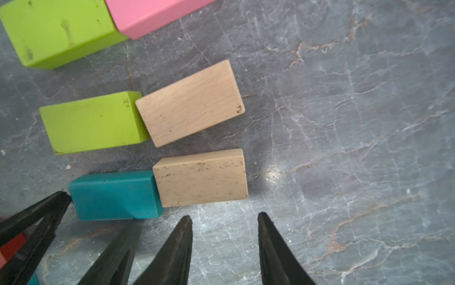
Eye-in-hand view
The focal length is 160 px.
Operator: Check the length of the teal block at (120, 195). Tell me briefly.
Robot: 63 mm end to end.
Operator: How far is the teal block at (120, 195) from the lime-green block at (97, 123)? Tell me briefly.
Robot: Estimated: 48 mm.
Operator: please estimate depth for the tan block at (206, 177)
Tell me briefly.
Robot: Around 105 mm.
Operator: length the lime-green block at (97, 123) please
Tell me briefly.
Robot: Somewhere around 62 mm.
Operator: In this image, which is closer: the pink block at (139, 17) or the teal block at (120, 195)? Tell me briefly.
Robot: Looks like the pink block.
